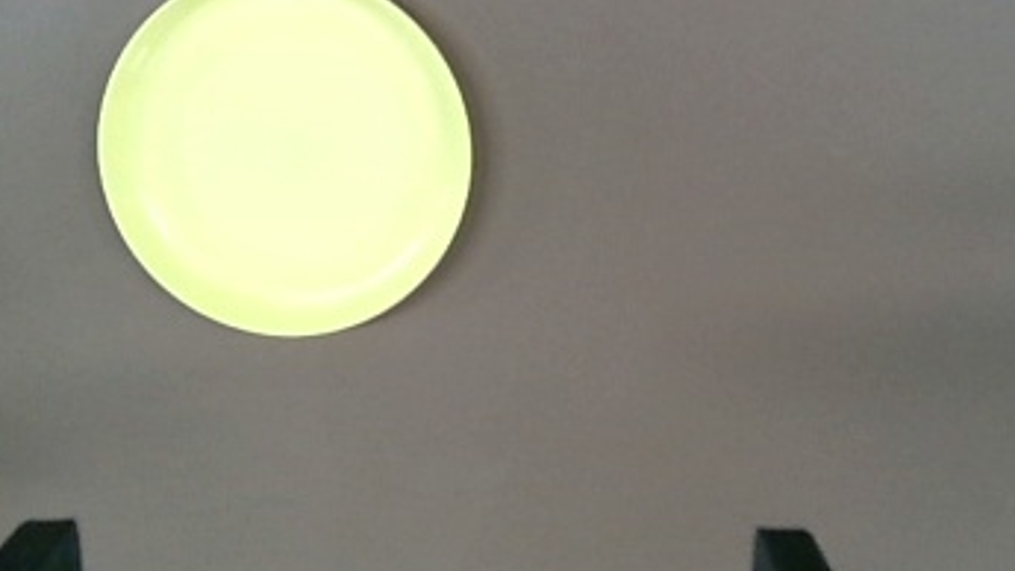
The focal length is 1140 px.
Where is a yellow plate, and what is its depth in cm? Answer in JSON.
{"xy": [283, 130], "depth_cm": 56.3}
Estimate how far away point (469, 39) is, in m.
0.558
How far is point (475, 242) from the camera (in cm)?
57.3
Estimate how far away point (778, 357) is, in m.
0.573
